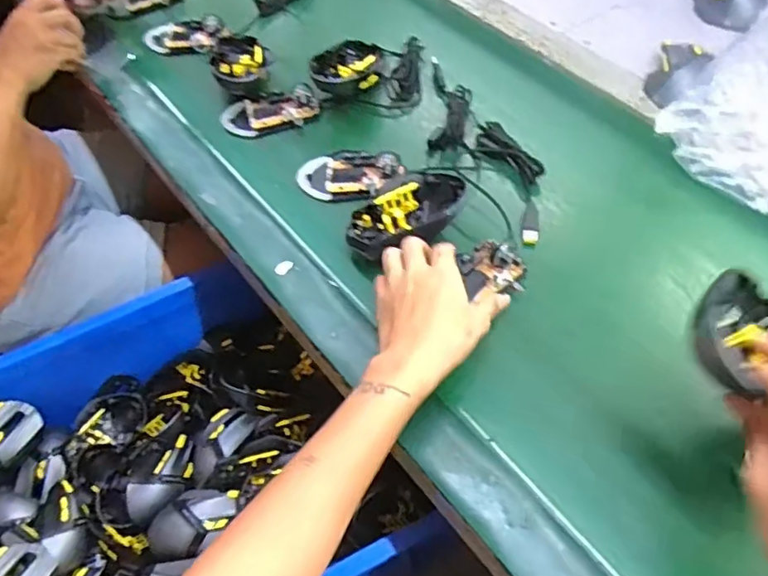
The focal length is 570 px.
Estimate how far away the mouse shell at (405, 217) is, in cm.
53.6
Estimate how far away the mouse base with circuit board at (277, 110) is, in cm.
65.3
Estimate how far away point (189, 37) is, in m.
0.73
